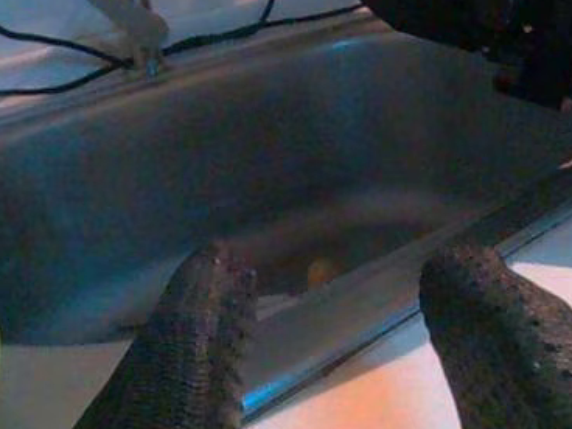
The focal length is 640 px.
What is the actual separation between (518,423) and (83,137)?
1.516 ft

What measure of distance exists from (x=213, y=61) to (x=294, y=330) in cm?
42.0

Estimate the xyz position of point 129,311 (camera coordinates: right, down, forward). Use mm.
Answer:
(-127, 79, 509)

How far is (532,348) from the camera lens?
7.0 cm

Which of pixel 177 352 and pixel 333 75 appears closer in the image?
pixel 177 352

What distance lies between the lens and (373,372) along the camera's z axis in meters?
0.155

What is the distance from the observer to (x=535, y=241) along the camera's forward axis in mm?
196

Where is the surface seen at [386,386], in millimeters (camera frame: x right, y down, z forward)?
(24, 41, 150)

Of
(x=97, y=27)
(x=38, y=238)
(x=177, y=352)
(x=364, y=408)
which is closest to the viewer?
(x=177, y=352)

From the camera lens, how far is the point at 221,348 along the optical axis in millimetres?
77

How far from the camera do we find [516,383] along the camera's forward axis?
69mm

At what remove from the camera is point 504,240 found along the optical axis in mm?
196

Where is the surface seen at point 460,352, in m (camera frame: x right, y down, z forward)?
(0.024, 0.019, 0.087)

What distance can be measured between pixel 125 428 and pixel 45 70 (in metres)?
0.529

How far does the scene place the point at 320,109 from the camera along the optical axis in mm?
592

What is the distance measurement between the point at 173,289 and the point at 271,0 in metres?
0.610

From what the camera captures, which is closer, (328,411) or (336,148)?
(328,411)

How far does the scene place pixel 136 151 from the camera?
51.1 cm

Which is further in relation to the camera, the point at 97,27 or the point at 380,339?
the point at 97,27

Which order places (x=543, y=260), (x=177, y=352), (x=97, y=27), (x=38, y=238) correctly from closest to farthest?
1. (x=177, y=352)
2. (x=543, y=260)
3. (x=38, y=238)
4. (x=97, y=27)

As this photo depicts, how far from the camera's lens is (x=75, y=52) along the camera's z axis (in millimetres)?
548

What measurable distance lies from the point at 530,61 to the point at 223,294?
18.7 cm

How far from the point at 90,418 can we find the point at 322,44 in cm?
54.6
